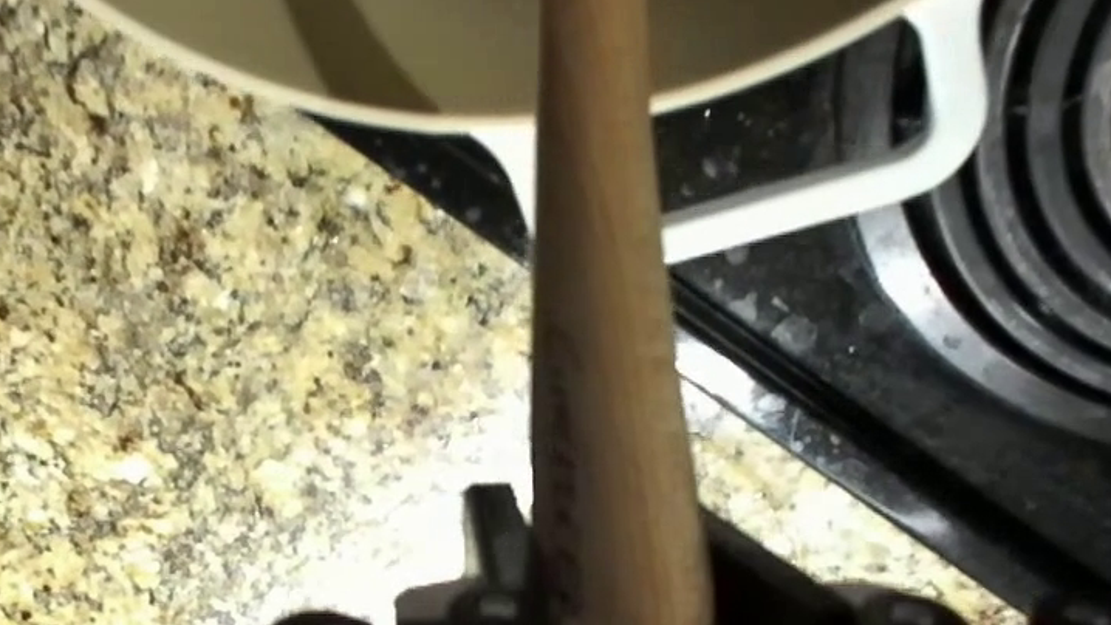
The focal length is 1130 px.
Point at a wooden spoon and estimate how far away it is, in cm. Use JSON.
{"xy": [598, 239], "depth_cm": 14.9}
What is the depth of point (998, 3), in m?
0.27
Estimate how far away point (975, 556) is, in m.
0.36
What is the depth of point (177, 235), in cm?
42.8
